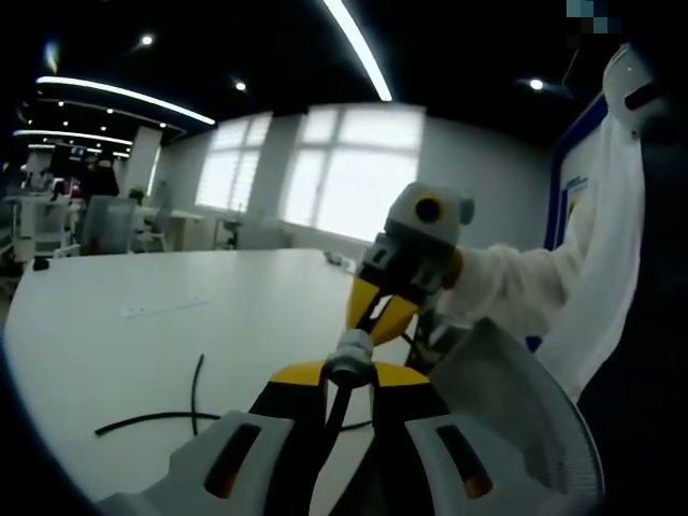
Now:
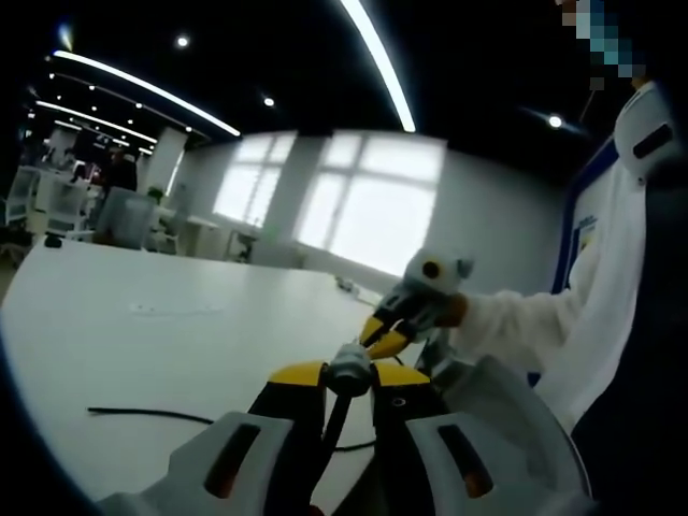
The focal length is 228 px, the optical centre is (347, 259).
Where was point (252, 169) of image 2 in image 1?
[230, 155]
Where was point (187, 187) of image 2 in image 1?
[168, 183]
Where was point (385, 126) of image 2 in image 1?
[361, 98]
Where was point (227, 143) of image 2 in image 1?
[203, 133]
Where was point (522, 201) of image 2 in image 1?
[507, 164]
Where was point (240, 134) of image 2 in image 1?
[215, 123]
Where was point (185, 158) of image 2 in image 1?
[162, 154]
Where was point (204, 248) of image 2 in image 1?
[191, 241]
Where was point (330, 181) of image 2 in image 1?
[310, 157]
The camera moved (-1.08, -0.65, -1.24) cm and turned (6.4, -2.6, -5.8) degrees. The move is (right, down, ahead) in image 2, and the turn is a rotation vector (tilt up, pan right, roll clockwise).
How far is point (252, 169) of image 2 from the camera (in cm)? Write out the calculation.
In image 1: (230, 155)
Lens distortion: too large to triangulate
Depth ≈ 341.6 cm
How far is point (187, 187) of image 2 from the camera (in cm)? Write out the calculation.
In image 1: (168, 183)
Lens distortion: too large to triangulate
Depth ≈ 416.2 cm
